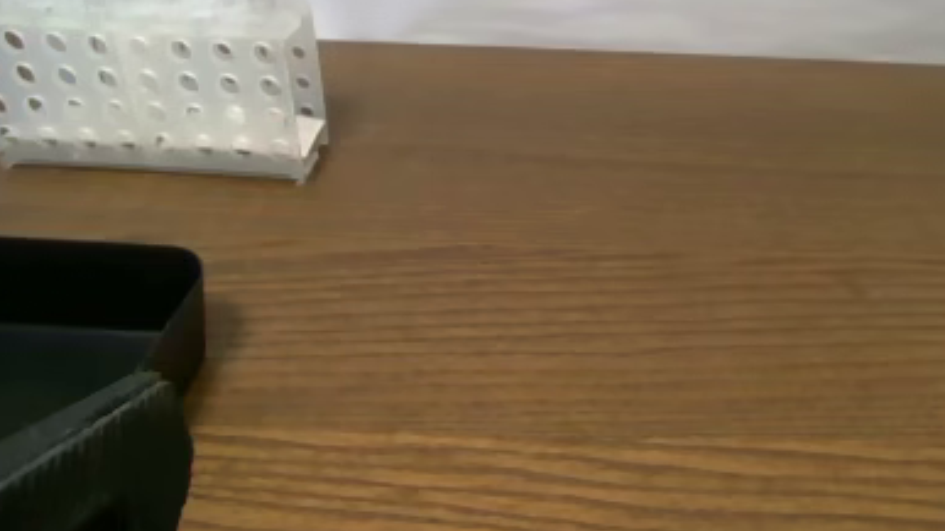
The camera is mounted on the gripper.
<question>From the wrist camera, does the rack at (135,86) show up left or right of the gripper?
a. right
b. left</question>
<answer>b</answer>
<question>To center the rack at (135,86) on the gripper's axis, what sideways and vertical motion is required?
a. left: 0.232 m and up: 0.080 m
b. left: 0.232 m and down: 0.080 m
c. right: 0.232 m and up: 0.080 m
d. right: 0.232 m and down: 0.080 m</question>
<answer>b</answer>
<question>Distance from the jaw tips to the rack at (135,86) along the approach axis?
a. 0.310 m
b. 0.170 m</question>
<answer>a</answer>
